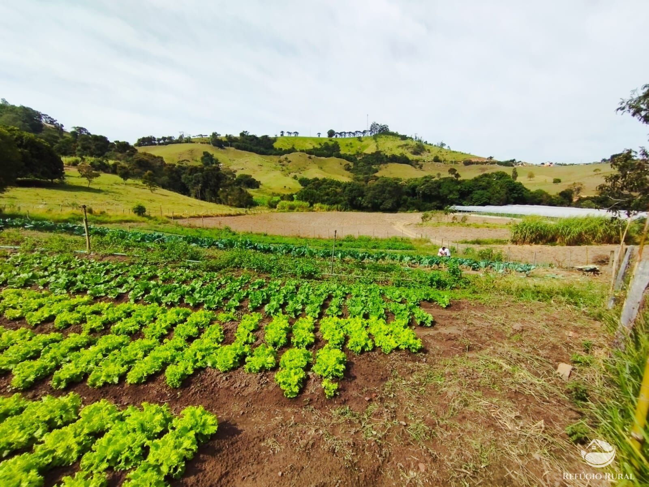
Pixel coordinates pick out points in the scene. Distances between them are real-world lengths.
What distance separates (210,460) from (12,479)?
2.26 metres

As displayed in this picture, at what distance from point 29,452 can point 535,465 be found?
737 cm

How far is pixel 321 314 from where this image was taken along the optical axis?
883cm

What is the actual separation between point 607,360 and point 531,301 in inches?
214

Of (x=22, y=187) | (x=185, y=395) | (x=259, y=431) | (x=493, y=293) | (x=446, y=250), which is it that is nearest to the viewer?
(x=259, y=431)

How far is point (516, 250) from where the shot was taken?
78.1ft

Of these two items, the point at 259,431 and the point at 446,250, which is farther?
the point at 446,250

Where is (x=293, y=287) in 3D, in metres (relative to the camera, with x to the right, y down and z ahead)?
(-1.16, 1.64, 10.42)

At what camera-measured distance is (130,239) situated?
1922 cm

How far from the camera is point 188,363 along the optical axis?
5922 mm

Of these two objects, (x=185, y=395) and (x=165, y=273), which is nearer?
(x=185, y=395)

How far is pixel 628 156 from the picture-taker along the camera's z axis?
1427 cm

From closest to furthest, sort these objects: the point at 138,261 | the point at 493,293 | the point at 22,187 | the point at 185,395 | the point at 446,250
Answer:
the point at 185,395 → the point at 493,293 → the point at 138,261 → the point at 446,250 → the point at 22,187

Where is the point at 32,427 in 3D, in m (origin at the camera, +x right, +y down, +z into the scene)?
(-4.40, 2.77, 4.24)

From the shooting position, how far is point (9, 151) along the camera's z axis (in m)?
27.2

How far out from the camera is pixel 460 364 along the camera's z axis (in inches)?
245

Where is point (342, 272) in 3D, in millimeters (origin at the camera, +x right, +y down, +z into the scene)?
(945, 1486, 14430)

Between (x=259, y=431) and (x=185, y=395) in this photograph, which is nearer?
(x=259, y=431)

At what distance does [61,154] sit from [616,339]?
4229 inches

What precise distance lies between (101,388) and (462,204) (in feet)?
240

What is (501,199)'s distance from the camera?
6450 centimetres

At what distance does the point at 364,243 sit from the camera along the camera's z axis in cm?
2859

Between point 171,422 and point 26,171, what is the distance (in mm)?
64102
